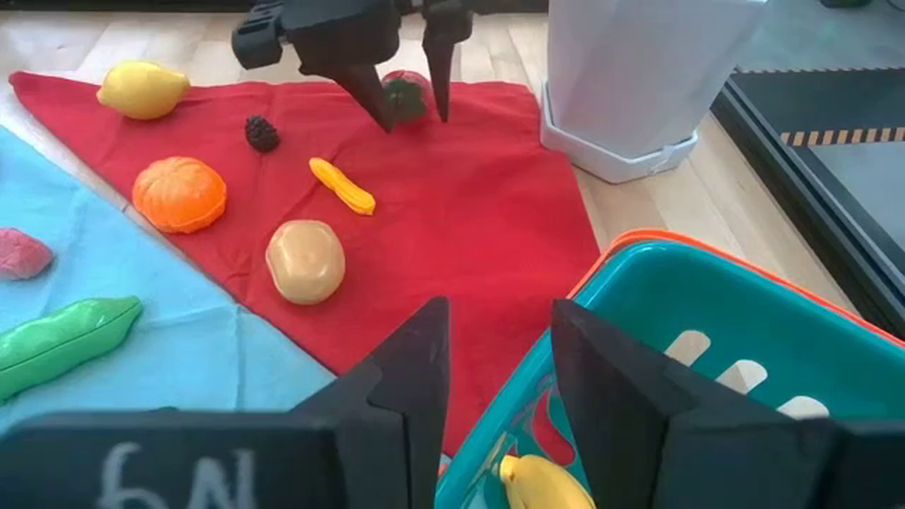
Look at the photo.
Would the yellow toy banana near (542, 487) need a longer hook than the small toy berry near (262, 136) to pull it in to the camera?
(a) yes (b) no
b

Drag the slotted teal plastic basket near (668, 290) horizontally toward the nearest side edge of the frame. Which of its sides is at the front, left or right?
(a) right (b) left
a

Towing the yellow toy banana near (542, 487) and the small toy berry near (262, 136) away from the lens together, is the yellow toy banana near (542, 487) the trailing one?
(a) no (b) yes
b

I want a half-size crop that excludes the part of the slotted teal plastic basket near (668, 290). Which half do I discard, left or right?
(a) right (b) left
a

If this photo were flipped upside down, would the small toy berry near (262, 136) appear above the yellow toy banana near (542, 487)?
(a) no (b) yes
a

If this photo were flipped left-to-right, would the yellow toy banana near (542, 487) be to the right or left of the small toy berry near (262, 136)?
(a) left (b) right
a

